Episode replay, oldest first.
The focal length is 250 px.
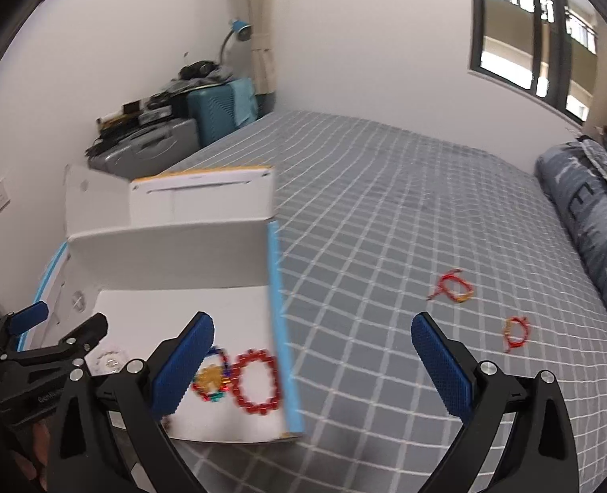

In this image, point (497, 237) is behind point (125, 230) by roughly 24.2 centimetres.
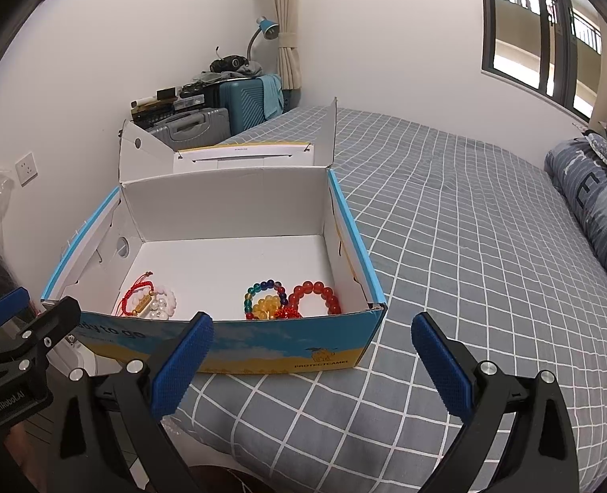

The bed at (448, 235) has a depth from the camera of 42.5 centimetres.
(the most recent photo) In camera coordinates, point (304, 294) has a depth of 31.1 centimetres.
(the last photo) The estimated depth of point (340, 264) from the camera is 28.3 centimetres.
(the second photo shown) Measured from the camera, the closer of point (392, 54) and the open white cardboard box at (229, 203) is the open white cardboard box at (229, 203).
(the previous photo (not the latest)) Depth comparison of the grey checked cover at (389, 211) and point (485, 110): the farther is point (485, 110).
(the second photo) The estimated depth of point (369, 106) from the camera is 110.4 centimetres.
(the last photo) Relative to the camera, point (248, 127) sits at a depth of 104.6 centimetres.
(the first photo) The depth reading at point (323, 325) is 31.3 centimetres.
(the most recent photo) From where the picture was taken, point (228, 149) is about 53.1 centimetres away.
